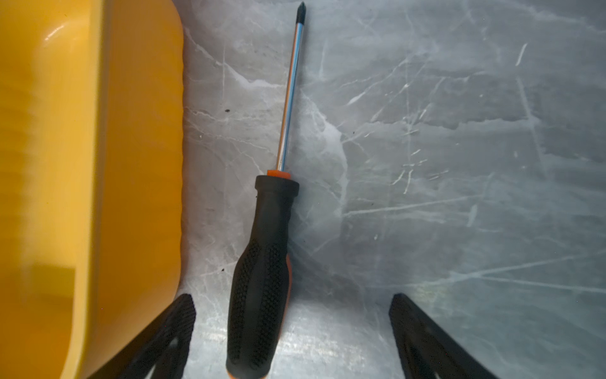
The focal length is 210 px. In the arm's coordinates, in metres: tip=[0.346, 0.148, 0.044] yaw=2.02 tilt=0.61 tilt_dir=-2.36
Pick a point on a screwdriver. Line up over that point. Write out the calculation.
Screwdriver: pixel (262, 282)
Going straight down, the gripper lands at: (306, 282)
Offset right in the image ≈ -0.017 m
Offset up in the image ≈ 0.007 m
Image right, in the arm's axes = (cos(yaw), sin(yaw)) = (cos(2.02), sin(2.02)) = (-0.434, 0.901)
Image up, in the arm's axes = (-sin(yaw), cos(yaw)) = (-0.901, -0.434)
Move = offset right × image right + offset up × image up = -0.017 × (-0.434, 0.901) + 0.007 × (-0.901, -0.434) = (0.001, -0.018) m
Goal = tip + move = (0.346, 0.148) + (0.001, -0.018) = (0.347, 0.130) m
Length of the move = √(0.001² + (-0.018)²) = 0.018 m
Lined up before moving (within 0.02 m)? 0.018 < 0.02, so yes
